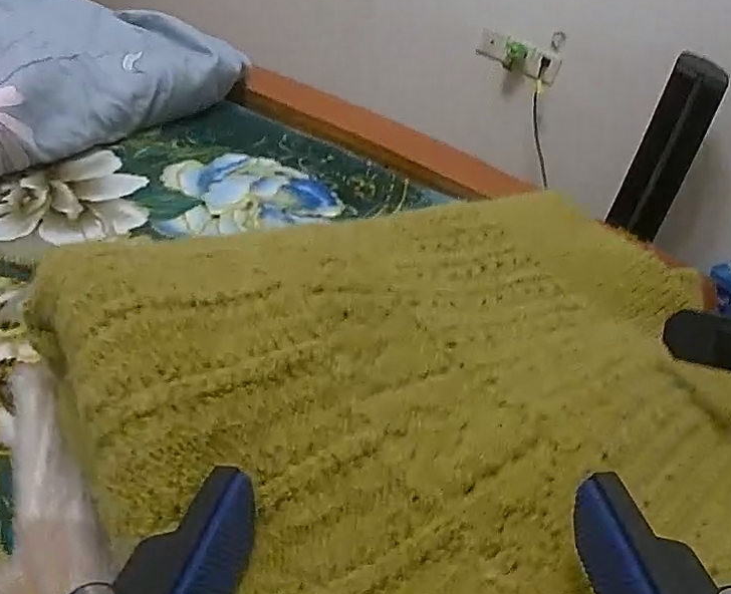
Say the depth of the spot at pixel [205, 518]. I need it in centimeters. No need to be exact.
I'd estimate 10 centimeters.
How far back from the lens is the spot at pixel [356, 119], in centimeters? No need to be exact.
It's about 86 centimeters away.
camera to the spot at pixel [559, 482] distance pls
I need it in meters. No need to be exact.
That's 0.14 meters.
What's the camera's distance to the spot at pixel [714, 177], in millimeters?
Close to 1572 millimeters.
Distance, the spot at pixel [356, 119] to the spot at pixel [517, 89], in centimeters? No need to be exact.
They're about 107 centimeters apart.
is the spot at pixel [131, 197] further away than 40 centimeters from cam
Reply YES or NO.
YES
